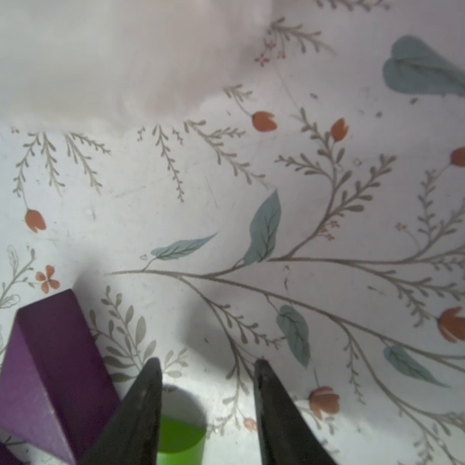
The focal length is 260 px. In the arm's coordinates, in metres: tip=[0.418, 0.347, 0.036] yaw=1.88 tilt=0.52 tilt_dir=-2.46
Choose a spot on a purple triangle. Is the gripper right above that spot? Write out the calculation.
Purple triangle: at (54, 402)
Where the gripper would land: (215, 358)
Error right in the image ≈ -0.051 m
Error up in the image ≈ -0.007 m
Image right, in the arm's axes = (cos(yaw), sin(yaw)) = (cos(1.88), sin(1.88)) = (-0.304, 0.953)
Image up, in the arm's axes = (-sin(yaw), cos(yaw)) = (-0.953, -0.304)
Move = error right · image right + error up · image up = -0.051 · (-0.304, 0.953) + (-0.007) · (-0.953, -0.304) = (0.022, -0.046) m
New position = tip + move = (0.418, 0.347) + (0.022, -0.046) = (0.440, 0.301) m
Length of the move = √(0.022² + (-0.046)²) = 0.051 m
Lined up (within 0.02 m)? 0.051 ≥ 0.02, so no
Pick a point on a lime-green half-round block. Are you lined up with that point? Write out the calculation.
Lime-green half-round block: at (180, 436)
Where the gripper would land: (215, 358)
Error right in the image ≈ -0.014 m
Error up in the image ≈ -0.030 m
Image right, in the arm's axes = (cos(yaw), sin(yaw)) = (cos(1.88), sin(1.88)) = (-0.304, 0.953)
Image up, in the arm's axes = (-sin(yaw), cos(yaw)) = (-0.953, -0.304)
Move = error right · image right + error up · image up = -0.014 · (-0.304, 0.953) + (-0.030) · (-0.953, -0.304) = (0.033, -0.004) m
New position = tip + move = (0.418, 0.347) + (0.033, -0.004) = (0.451, 0.343) m
Length of the move = √(0.033² + (-0.004)²) = 0.033 m
Lined up (within 0.02 m)? 0.033 ≥ 0.02, so no
